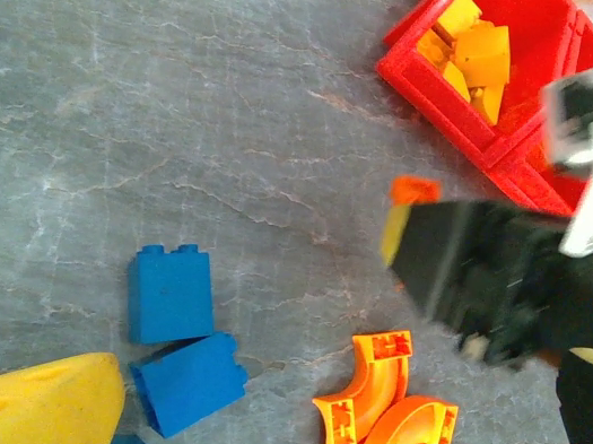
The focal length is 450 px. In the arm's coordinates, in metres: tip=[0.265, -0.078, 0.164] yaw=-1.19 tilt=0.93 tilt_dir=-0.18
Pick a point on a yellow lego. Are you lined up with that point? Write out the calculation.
Yellow lego: pixel (453, 75)
Spot straight below the gripper: (176, 359)
Offset right in the image ~ 0.189 m
Offset up in the image ~ 0.205 m
Image right, in the arm's axes = (cos(yaw), sin(yaw)) = (cos(-1.19), sin(-1.19)) = (0.372, -0.928)
Image up, in the arm's axes = (-sin(yaw), cos(yaw)) = (0.928, 0.372)
Move = offset right * image right + offset up * image up = 0.189 * (0.372, -0.928) + 0.205 * (0.928, 0.372) = (0.261, -0.099) m
New position = tip + move = (0.265, -0.078) + (0.261, -0.099) = (0.526, -0.177) m
Length of the move = sqrt(0.261**2 + (-0.099)**2) = 0.279 m
Lined up (within 0.02 m)? 0.279 >= 0.02, so no
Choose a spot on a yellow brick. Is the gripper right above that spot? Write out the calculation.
Yellow brick: pixel (480, 55)
Spot straight below the gripper: (176, 359)
Offset right in the image ~ 0.206 m
Offset up in the image ~ 0.220 m
Image right, in the arm's axes = (cos(yaw), sin(yaw)) = (cos(-1.19), sin(-1.19)) = (0.372, -0.928)
Image up, in the arm's axes = (-sin(yaw), cos(yaw)) = (0.928, 0.372)
Move = offset right * image right + offset up * image up = 0.206 * (0.372, -0.928) + 0.220 * (0.928, 0.372) = (0.281, -0.109) m
New position = tip + move = (0.265, -0.078) + (0.281, -0.109) = (0.546, -0.187) m
Length of the move = sqrt(0.281**2 + (-0.109)**2) = 0.301 m
Lined up (within 0.02 m)? 0.301 >= 0.02, so no
